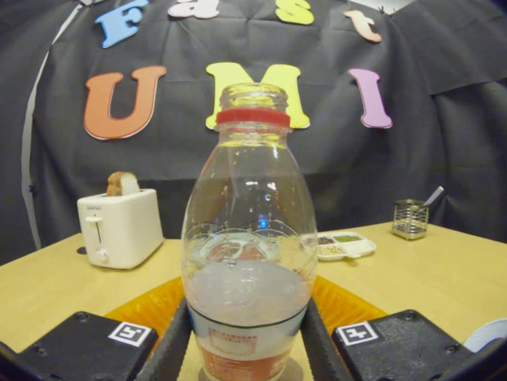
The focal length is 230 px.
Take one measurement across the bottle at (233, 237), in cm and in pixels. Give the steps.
Actual size ≈ 5.8 cm
Edge pixels: (182, 237), (316, 237)
Size in the image = 316 - 182 = 134 px
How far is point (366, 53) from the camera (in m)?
0.74
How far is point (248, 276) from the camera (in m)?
0.08
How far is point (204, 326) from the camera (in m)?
0.09
